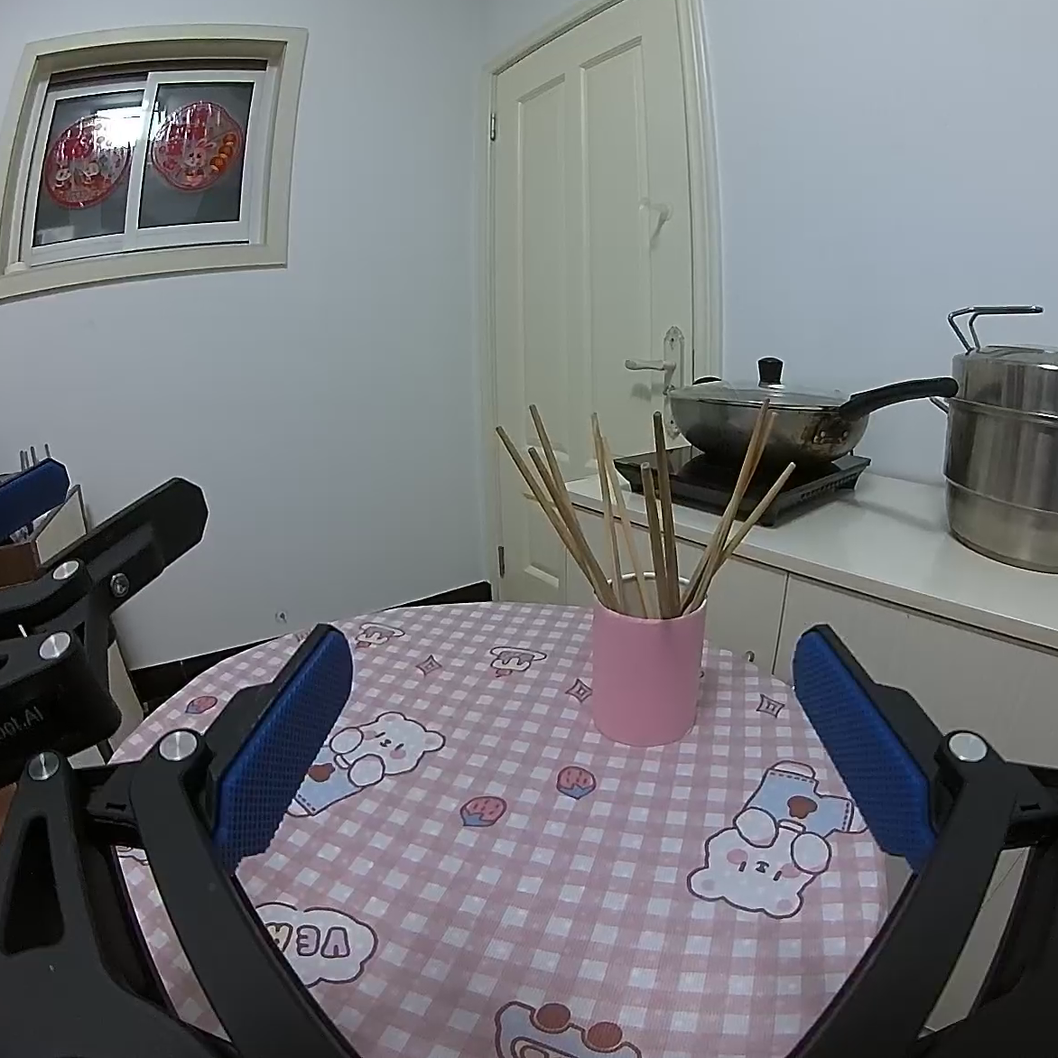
Teleop here, how wide is the pink cup at (645, 661) so I can set the jaws in cm? Round it. Use a full sentence. The breadth of the pink cup at (645, 661) is about 7 centimeters.
Could you estimate how far the steel steamer pot at (1047, 441) is from the camera in cm? Round it. Use a full sentence. The camera depth at the steel steamer pot at (1047, 441) is 41 centimeters.
Tell me the distance from the viewpoint to the pink cup at (645, 661). I need it in cm. Round it. Use a full sentence. Seen from the camera, the pink cup at (645, 661) lies at a depth of 34 centimeters.
